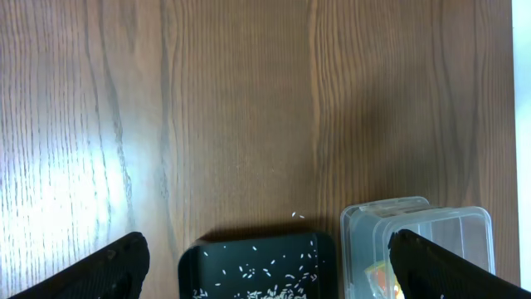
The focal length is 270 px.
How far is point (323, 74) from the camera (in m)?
0.37
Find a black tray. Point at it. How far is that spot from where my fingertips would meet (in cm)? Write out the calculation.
Where the fingertips would meet: at (264, 245), depth: about 9.5 cm
Black tray: at (258, 266), depth: about 35.1 cm
Forward = object depth - fingertip depth = 35.1 - 9.5 = 25.6 cm
Right of the fingertips: about -1.1 cm
Down from the fingertips: about 11.7 cm
Distance = sqrt(forward^2 + right^2 + down^2) = sqrt(25.6^2 + (-1.1)^2 + 11.7^2) = 28.2 cm
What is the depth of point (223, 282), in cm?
34.2
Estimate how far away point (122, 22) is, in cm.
32.1
